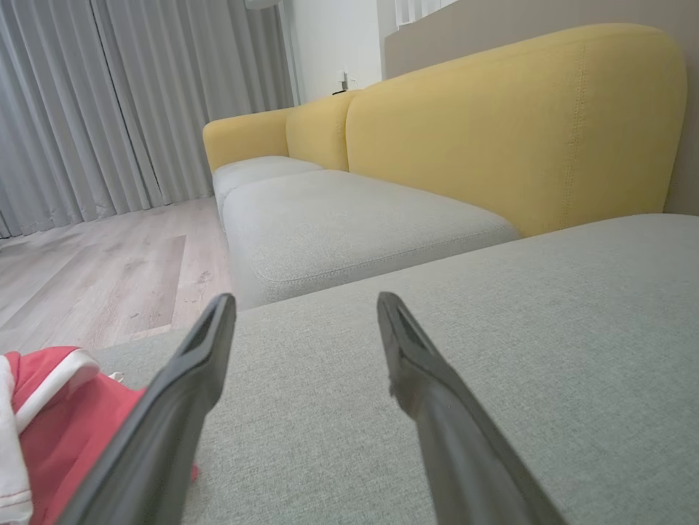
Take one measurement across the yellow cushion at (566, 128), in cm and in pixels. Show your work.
Physical size ≈ 108.2 cm
Opposite edges: (350, 169), (684, 107)
Apparent size = √((684 − 350)² + (169 − 107)²) = 340 px
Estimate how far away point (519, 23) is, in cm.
98.9
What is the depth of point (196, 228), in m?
2.406
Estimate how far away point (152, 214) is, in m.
3.084
